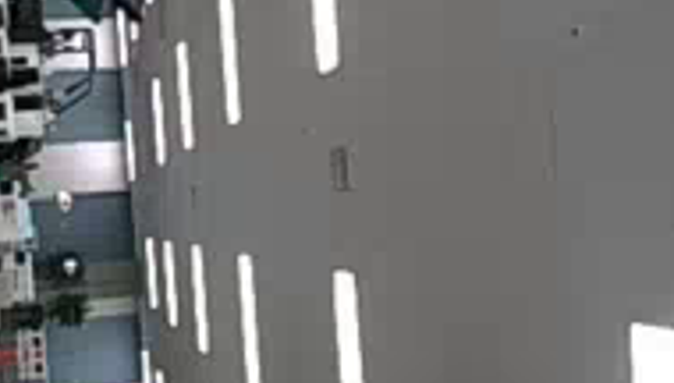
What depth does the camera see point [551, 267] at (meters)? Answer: I'd say 2.70 m.
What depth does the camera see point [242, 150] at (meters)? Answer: I'd say 6.64 m.
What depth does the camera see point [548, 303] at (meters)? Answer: I'd say 2.73 m.
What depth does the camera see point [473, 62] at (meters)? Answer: I'd say 3.08 m.
